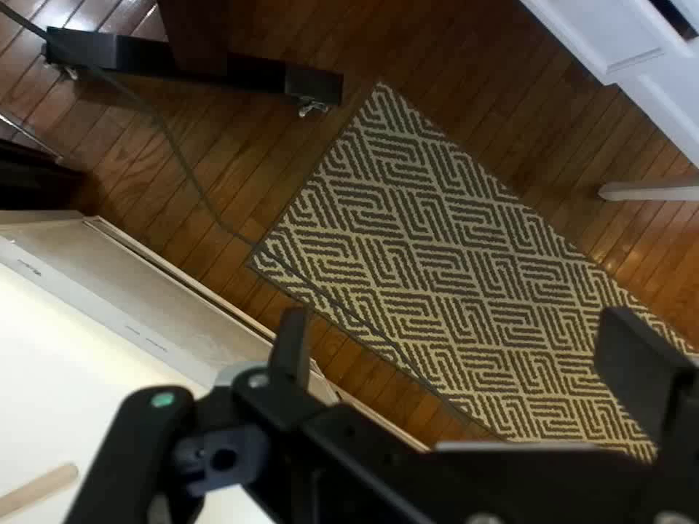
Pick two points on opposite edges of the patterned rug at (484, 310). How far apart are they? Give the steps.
Physical size ~ 56.7 cm
Opposite edges: (429, 386), (547, 224)
Size in pixels = sqrt((547 - 429)**2 + (386 - 224)**2) = 200 px
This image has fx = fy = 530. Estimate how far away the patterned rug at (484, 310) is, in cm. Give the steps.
Depth = focal length * physical size / size in pixels = 530 * 56.7 / 200 = 150.3 cm
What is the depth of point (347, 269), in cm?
140.7
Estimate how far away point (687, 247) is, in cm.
163.2
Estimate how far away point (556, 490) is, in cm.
8.7
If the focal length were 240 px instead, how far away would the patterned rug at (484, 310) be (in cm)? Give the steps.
Depth = focal length * physical size / size in pixels = 240 * 56.7 / 200 = 68.0 cm
